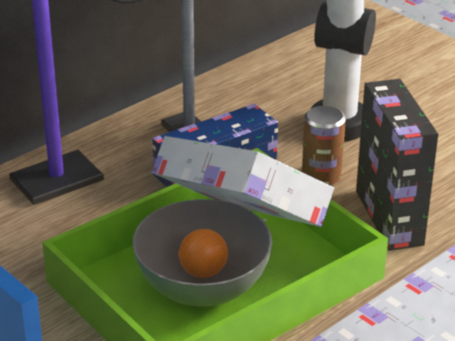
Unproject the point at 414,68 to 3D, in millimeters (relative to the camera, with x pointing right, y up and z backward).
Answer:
(359, 195, -2290)

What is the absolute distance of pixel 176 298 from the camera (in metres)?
1.67

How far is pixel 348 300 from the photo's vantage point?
173.5 centimetres

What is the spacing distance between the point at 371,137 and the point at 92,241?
455 mm

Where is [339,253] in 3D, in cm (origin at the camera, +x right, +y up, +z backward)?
(17.0, -12.7, -181.8)

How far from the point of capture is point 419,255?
71.78 inches

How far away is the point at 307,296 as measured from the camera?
65.82 inches

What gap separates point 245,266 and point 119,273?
0.19m

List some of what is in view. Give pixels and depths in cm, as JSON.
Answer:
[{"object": "bowl", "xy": [187, 219], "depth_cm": 179.8}]

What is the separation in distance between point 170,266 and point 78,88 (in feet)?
1.56

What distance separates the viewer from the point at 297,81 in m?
2.25

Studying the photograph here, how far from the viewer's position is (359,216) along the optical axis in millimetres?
1902

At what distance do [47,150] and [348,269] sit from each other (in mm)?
546

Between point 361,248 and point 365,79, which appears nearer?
point 361,248

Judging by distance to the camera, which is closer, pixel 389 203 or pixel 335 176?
pixel 389 203

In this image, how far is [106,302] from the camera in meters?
1.62

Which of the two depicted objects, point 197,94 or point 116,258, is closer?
point 116,258

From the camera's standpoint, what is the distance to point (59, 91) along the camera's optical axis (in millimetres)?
2083
